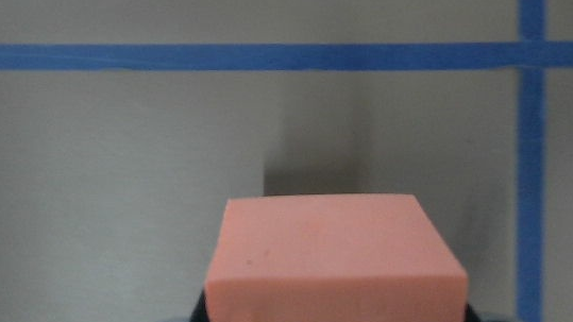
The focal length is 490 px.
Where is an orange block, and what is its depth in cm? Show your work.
Location: (321, 278)
Opposite edges: (206, 278), (466, 278)
Apparent span = 466 − 206 = 260 px
True span ≈ 6.3 cm
Distance from the camera = focal length × true span / apparent span = 490 × 6.3 / 260 = 11.9 cm
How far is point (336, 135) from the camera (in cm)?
18.6
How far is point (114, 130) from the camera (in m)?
0.191
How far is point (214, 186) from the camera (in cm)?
19.0
